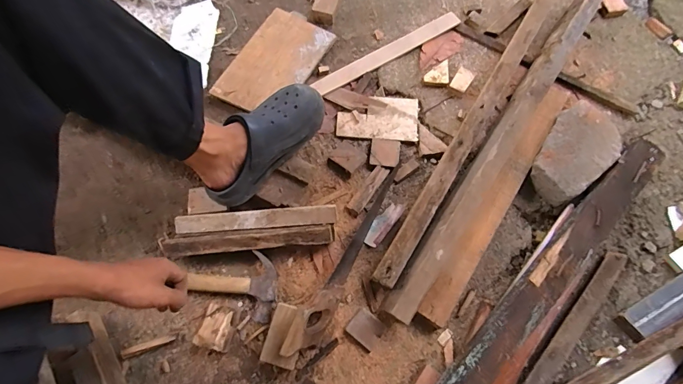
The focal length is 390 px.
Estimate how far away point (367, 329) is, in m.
0.678
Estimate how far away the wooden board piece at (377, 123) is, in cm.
85.4
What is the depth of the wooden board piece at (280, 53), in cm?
87.8
